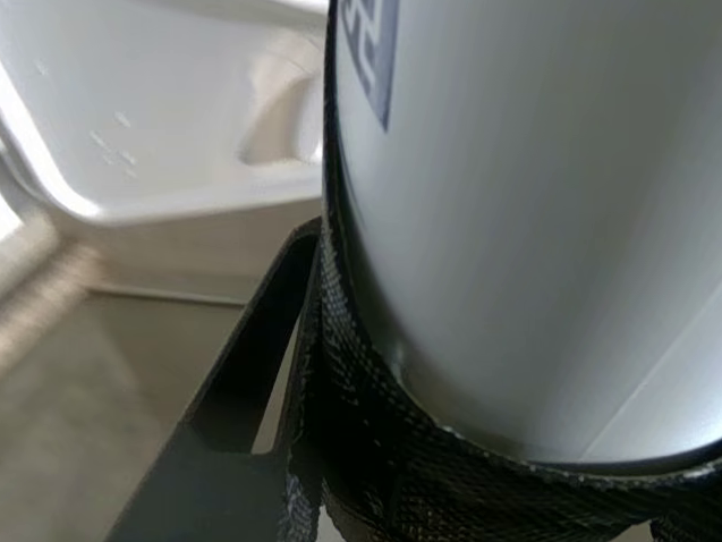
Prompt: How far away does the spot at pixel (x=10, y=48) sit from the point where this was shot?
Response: 31.3 cm

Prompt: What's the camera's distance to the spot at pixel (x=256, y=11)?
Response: 27.5 cm

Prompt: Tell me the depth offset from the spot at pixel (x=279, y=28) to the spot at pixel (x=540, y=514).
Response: -19.9 cm

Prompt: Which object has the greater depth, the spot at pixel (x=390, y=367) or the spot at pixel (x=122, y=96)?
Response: the spot at pixel (x=122, y=96)

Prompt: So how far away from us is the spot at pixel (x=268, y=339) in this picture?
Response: 9.7 cm

